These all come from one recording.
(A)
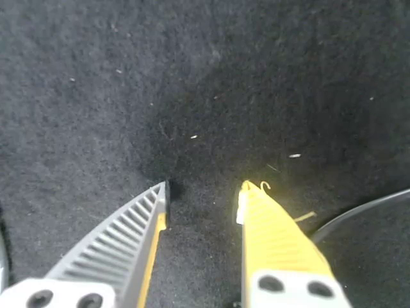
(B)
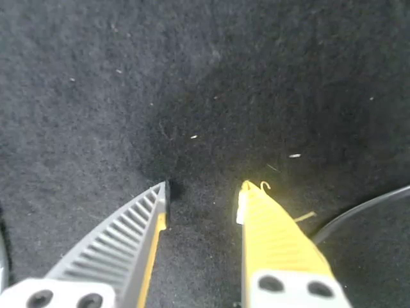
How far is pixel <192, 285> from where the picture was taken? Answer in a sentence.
It's 5.5 inches away.
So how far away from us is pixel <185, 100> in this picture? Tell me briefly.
4.0 inches from the camera.
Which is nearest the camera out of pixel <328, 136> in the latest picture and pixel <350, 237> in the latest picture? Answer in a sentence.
Pretty sure it's pixel <328, 136> in the latest picture.
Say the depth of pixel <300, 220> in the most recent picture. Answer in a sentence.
The depth is 5.0 inches.
